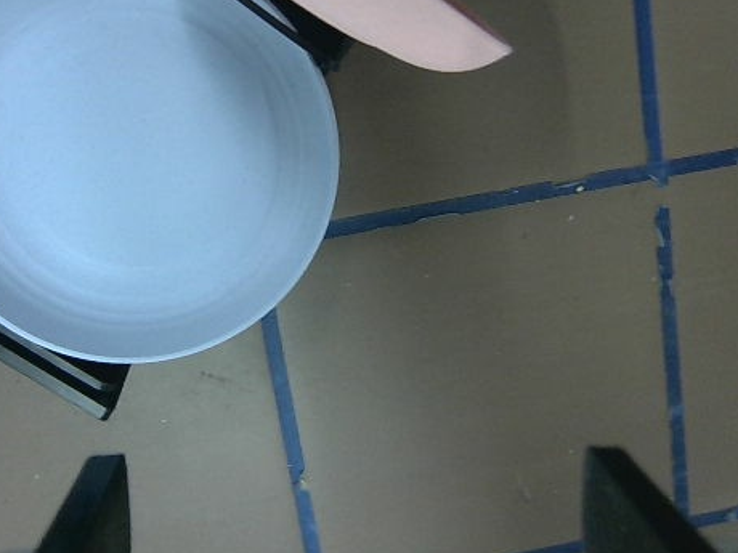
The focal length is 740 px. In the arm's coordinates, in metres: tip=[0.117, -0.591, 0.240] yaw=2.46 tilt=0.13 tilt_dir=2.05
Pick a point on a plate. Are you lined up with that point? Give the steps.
Plate: at (124, 143)
Spot straight below the gripper: (264, 242)
Offset right in the image ≈ -0.070 m
Offset up in the image ≈ 0.053 m
Image right, in the arm's axes = (cos(yaw), sin(yaw)) = (cos(2.46), sin(2.46)) = (-0.777, 0.630)
Image up, in the arm's axes = (-sin(yaw), cos(yaw)) = (-0.630, -0.777)
Move = offset right · image right + offset up · image up = -0.070 · (-0.777, 0.630) + 0.053 · (-0.630, -0.777) = (0.021, -0.085) m
Goal = tip + move = (0.117, -0.591) + (0.021, -0.085) = (0.138, -0.676) m
Length of the move = √(0.021² + (-0.085)²) = 0.088 m
Lined up (within 0.02 m)? 0.088 ≥ 0.02, so no
